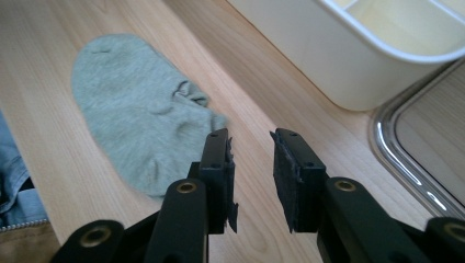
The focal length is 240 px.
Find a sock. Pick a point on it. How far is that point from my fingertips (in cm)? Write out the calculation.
Where the fingertips would meet: pixel (251, 145), depth: about 11.2 cm
Sock: pixel (136, 110), depth: about 19.3 cm
Forward = object depth - fingertip depth = 19.3 - 11.2 = 8.1 cm
Right of the fingertips: about -8.6 cm
Down from the fingertips: about -2.4 cm
Straight-line distance = sqrt(forward^2 + right^2 + down^2) = sqrt(8.1^2 + (-8.6)^2 + (-2.4)^2) = 12.1 cm
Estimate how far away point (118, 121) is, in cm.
19.2
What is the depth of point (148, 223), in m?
0.067
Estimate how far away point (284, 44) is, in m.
0.173
